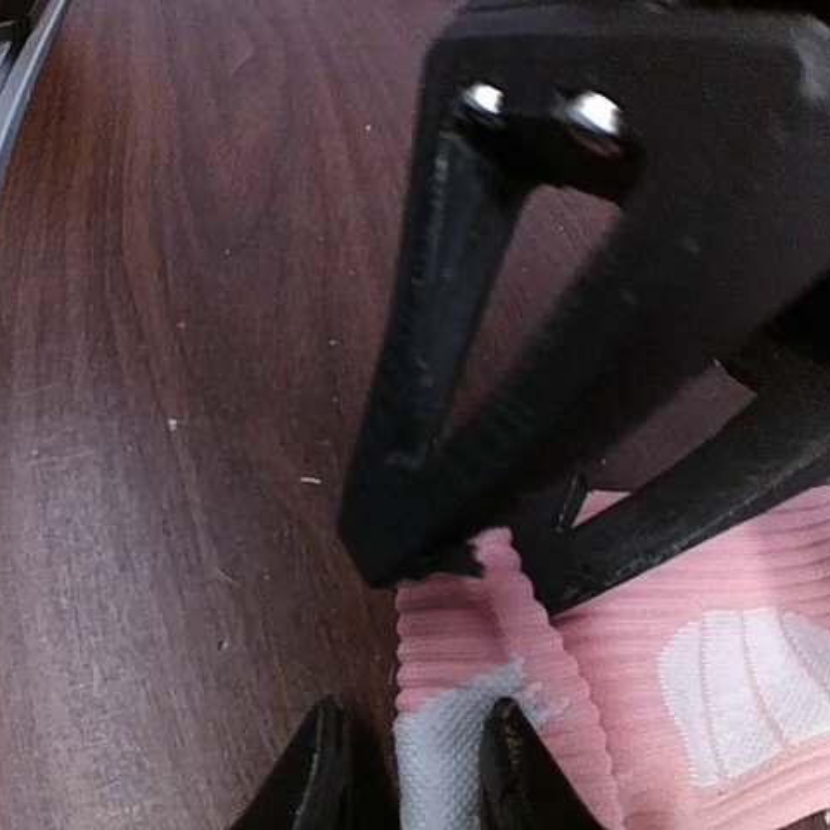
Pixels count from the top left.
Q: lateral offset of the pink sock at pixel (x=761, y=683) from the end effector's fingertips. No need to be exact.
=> Right 3 inches
